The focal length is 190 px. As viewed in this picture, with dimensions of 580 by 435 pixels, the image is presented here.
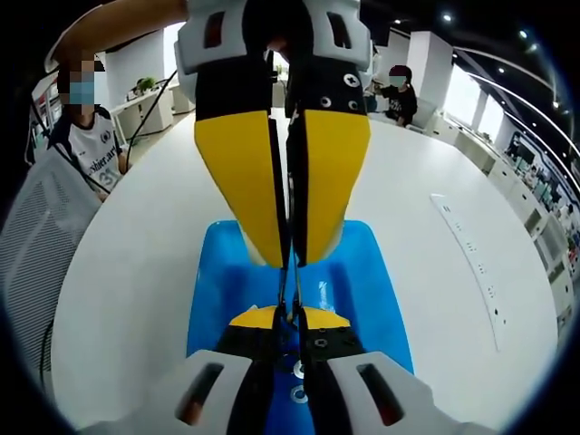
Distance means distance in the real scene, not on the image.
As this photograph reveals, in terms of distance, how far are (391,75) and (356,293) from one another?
2.05 metres

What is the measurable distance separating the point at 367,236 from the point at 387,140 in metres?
0.44

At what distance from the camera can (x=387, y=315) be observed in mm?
100

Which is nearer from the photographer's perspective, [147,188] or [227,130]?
[227,130]

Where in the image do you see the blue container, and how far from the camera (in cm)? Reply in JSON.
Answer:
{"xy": [217, 271], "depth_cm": 13.1}

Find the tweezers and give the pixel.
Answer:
(298, 286)

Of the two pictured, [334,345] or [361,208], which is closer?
[334,345]

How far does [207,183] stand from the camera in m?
0.25

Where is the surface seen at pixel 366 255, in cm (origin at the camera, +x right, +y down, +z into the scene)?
(5.6, 2.5, 13.5)

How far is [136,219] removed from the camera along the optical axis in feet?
0.62

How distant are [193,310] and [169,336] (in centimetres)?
6.9

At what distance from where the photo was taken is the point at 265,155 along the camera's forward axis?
0.158ft

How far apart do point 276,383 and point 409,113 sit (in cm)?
216.4

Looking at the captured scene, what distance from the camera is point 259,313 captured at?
0.09m

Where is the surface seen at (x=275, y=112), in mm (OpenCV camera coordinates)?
(-47, -324, 504)

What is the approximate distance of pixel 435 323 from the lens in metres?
0.13

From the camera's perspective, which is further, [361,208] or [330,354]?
[361,208]

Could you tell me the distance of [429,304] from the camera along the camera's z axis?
0.477 ft

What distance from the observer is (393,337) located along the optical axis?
8.9 centimetres
